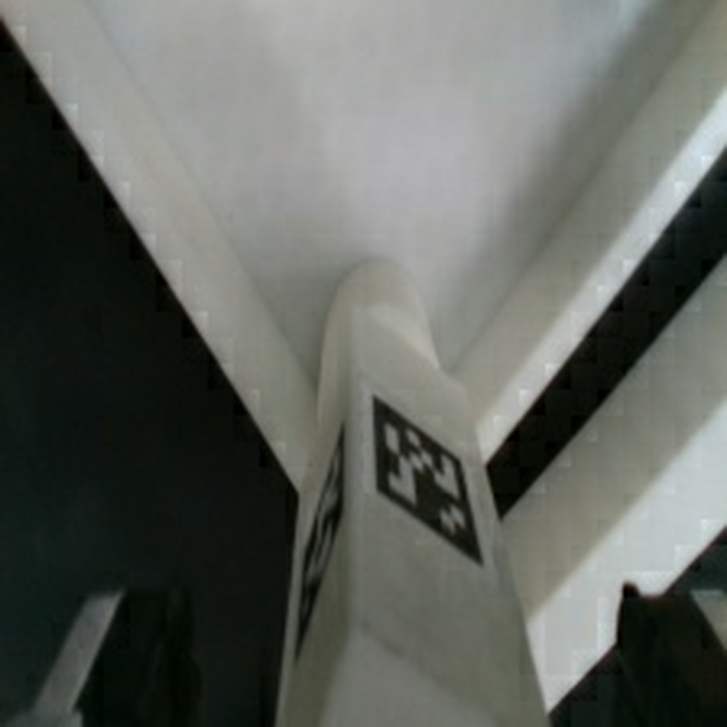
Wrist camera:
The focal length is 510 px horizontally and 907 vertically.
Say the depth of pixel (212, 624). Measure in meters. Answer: about 0.182 meters
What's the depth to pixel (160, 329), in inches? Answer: about 6.2 inches
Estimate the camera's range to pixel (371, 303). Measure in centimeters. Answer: about 14.0 centimeters
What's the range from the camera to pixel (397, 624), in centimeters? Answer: about 6.8 centimeters
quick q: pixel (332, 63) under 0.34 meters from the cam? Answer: yes
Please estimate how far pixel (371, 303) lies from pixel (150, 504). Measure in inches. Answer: about 3.4 inches
